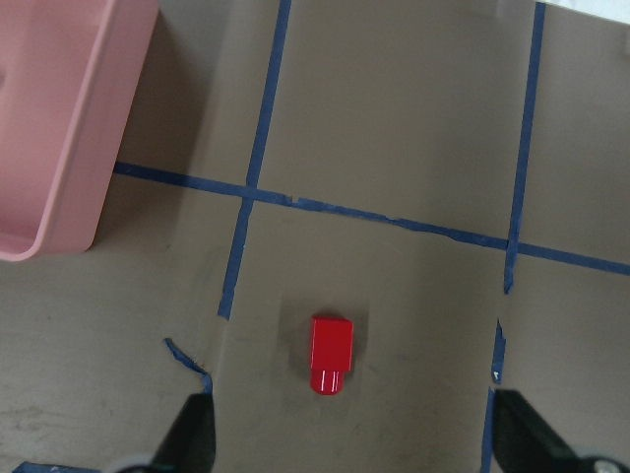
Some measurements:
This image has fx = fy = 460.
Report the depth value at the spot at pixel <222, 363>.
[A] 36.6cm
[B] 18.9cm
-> A
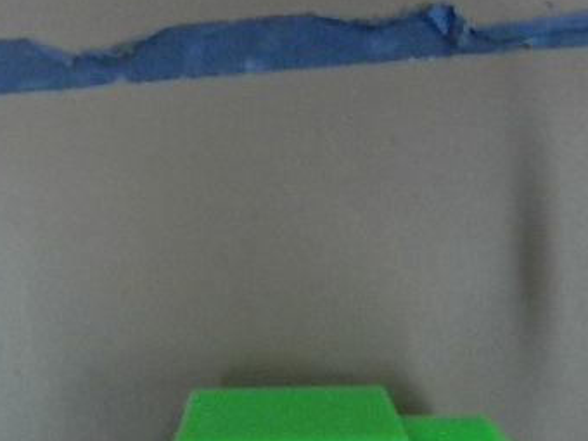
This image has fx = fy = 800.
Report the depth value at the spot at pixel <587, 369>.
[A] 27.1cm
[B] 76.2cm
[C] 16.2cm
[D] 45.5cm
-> C
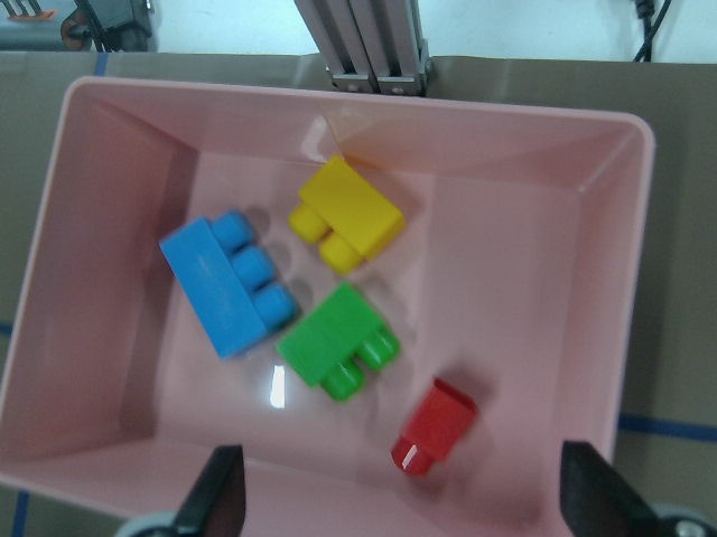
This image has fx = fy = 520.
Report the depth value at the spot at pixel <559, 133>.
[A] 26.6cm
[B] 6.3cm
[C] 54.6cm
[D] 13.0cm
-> A
